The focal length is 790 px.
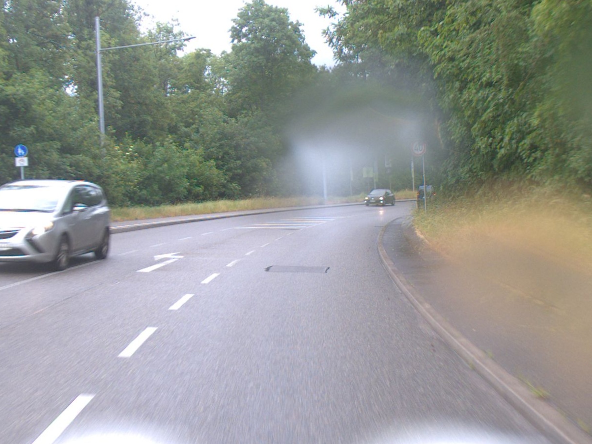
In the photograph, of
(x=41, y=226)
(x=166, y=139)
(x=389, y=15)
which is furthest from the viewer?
(x=166, y=139)

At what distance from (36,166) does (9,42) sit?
32.6 feet

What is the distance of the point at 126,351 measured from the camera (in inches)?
301

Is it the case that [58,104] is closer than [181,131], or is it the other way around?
[58,104]

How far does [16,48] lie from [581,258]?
36.1 metres

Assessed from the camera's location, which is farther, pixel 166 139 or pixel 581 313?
pixel 166 139

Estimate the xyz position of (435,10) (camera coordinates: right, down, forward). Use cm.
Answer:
(380, -551, 2161)

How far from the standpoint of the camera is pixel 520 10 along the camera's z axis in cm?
1569

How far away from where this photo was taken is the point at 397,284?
13.6 metres

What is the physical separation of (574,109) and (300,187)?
67.4 m

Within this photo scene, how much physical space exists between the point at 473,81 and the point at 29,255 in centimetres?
1109

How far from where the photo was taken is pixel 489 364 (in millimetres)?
6892

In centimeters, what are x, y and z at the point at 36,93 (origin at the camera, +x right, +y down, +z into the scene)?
(-1067, -501, 3204)

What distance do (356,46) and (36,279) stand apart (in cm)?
1423

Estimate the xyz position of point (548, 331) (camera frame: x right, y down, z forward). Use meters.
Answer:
(2.49, 1.03, 7.99)

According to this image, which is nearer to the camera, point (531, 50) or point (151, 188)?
point (531, 50)

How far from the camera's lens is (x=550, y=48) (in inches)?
500

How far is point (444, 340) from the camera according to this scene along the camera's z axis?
8711mm

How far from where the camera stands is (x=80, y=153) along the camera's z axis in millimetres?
37567

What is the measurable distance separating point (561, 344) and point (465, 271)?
20.4 ft

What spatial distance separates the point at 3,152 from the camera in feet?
102

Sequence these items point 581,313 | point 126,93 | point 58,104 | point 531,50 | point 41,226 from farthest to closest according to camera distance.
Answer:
1. point 126,93
2. point 58,104
3. point 41,226
4. point 531,50
5. point 581,313

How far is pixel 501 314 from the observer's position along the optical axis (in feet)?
30.5
